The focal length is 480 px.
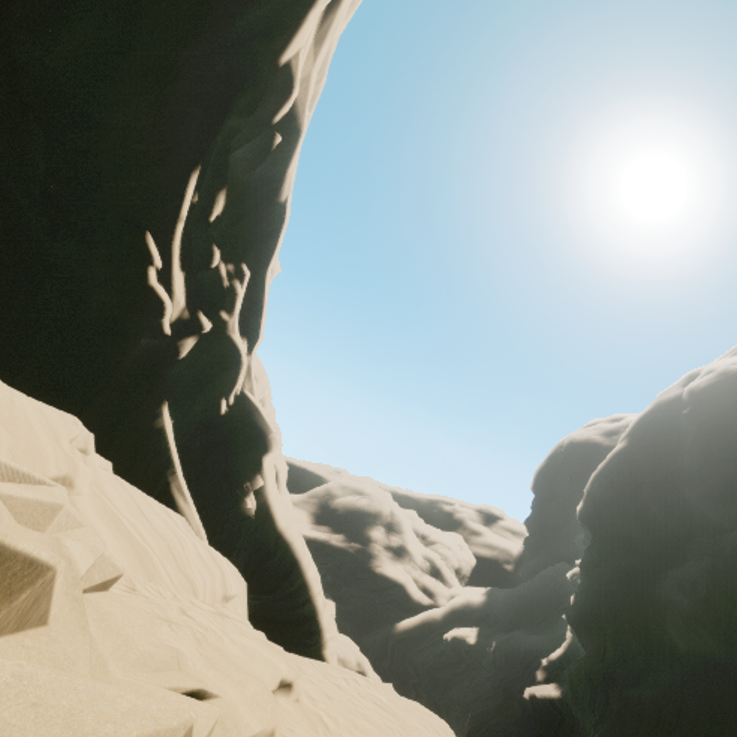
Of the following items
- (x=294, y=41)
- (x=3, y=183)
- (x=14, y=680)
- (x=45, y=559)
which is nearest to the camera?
(x=14, y=680)

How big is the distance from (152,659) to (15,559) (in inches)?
171

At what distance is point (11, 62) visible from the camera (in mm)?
8766

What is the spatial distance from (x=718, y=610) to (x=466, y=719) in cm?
3312

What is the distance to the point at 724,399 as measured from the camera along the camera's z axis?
29.4m

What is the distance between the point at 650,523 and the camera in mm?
33783

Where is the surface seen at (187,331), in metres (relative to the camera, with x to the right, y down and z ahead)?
(-5.56, -1.12, 14.72)

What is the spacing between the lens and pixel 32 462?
784 centimetres

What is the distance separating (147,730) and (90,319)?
1308cm

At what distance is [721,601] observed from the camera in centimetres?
2436

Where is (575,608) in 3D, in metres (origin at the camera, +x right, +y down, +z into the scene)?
(15.33, 17.84, 35.38)

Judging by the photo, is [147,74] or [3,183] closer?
[3,183]

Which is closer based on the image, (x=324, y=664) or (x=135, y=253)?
(x=135, y=253)

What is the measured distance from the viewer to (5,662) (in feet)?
5.16

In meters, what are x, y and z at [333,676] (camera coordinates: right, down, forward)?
(-1.15, 9.91, 15.31)

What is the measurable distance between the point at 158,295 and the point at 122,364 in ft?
8.37

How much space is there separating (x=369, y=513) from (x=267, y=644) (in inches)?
2802

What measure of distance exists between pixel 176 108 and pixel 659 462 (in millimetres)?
35993

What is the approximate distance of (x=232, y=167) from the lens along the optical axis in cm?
1439

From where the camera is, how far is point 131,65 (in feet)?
33.0

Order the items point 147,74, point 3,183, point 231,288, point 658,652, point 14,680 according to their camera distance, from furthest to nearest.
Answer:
point 658,652
point 231,288
point 147,74
point 3,183
point 14,680

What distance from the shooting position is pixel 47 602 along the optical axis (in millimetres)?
1855

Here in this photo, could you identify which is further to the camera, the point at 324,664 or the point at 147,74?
the point at 324,664
